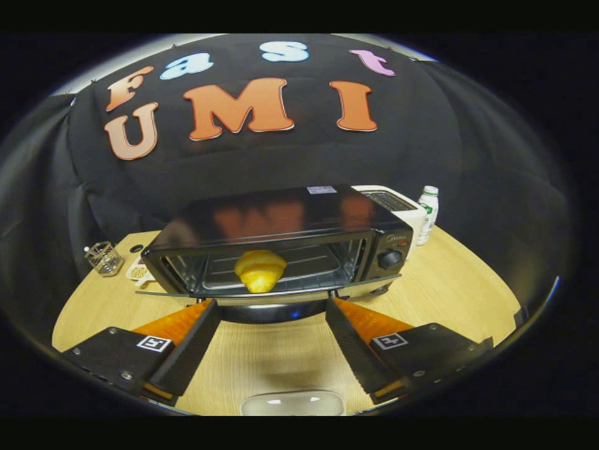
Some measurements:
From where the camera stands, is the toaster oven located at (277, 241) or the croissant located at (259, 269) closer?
The toaster oven.
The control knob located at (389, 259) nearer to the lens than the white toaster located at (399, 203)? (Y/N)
Y.
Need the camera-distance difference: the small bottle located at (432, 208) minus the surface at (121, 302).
Approx. 6.5 inches.
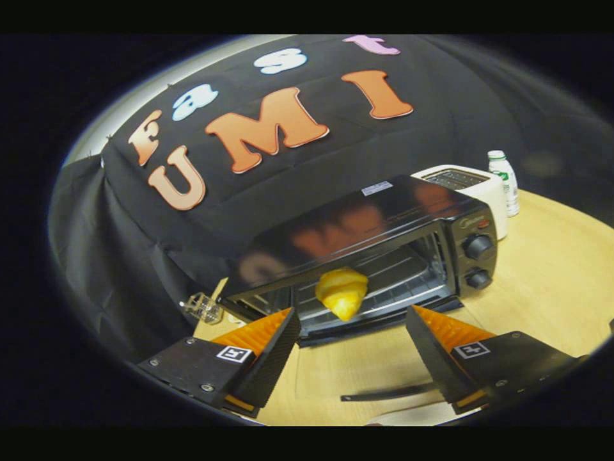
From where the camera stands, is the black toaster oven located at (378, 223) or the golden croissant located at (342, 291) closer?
The black toaster oven.
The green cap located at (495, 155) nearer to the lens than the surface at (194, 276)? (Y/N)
Y.
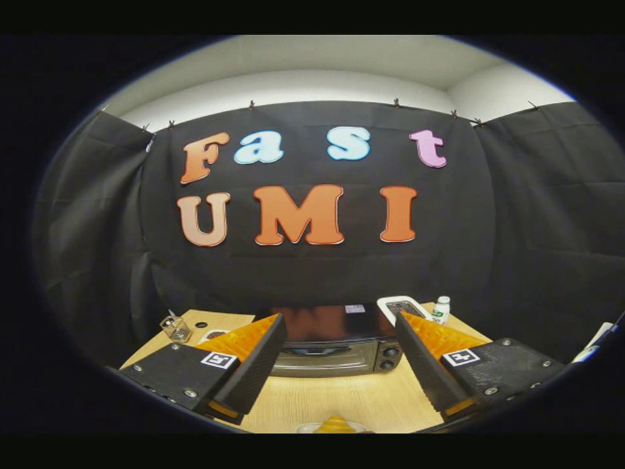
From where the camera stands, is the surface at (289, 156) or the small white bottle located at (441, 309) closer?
The small white bottle located at (441, 309).
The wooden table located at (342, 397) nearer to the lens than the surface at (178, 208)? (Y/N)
Y.
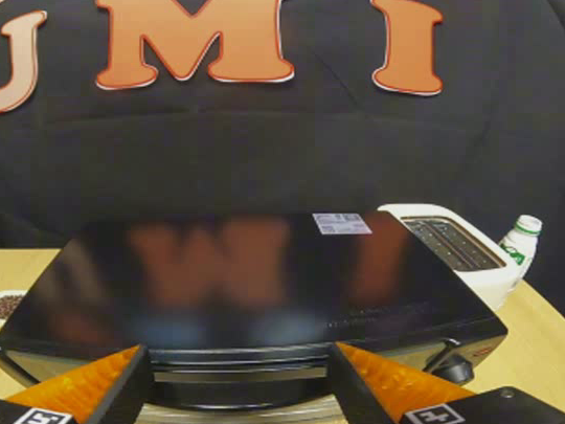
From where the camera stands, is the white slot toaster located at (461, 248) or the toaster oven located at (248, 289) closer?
The toaster oven.
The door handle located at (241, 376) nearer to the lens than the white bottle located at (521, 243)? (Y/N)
Y.
